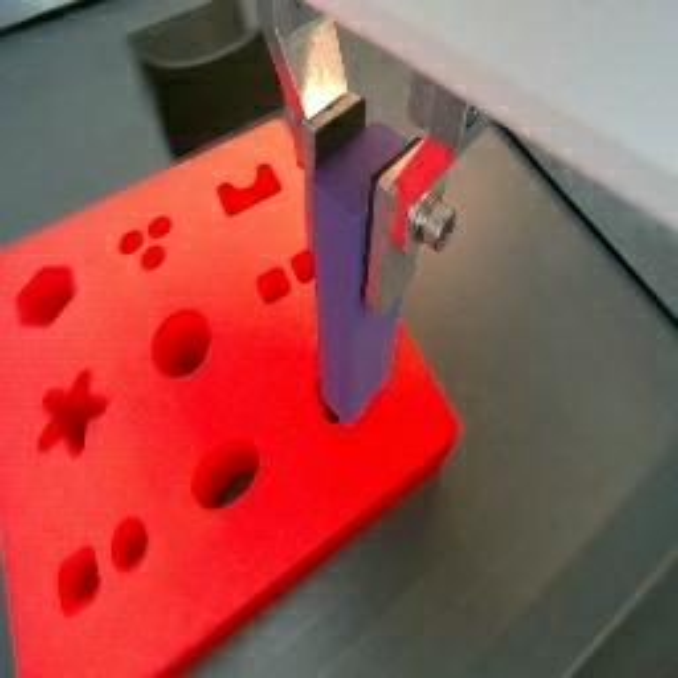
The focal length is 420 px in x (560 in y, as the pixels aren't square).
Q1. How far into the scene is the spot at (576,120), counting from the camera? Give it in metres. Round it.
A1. roughly 0.07 metres

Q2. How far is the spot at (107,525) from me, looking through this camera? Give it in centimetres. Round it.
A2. roughly 21 centimetres

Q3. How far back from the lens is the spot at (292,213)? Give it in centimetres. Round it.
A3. roughly 29 centimetres

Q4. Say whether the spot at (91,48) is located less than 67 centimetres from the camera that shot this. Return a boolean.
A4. true

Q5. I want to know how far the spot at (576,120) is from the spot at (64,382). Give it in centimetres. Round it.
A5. roughly 26 centimetres

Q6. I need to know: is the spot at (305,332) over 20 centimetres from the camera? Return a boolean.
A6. true

